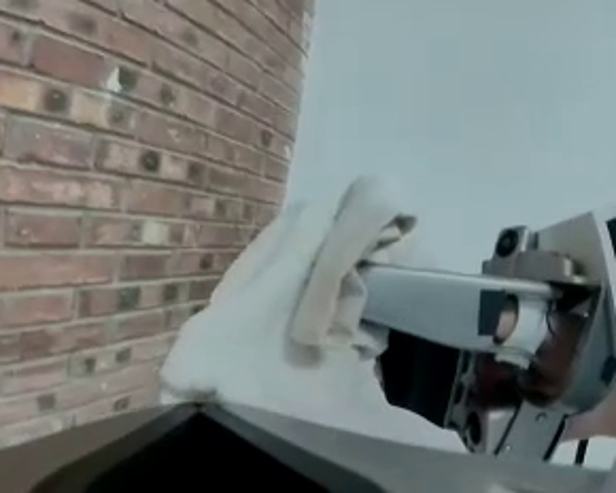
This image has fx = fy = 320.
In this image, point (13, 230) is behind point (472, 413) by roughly 4.5 inches.
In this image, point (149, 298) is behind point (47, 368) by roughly 6.5 inches.
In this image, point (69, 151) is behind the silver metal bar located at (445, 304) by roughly 7.7 inches.
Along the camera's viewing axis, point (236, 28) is 22.4 inches out.
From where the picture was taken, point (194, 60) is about 19.6 inches away.
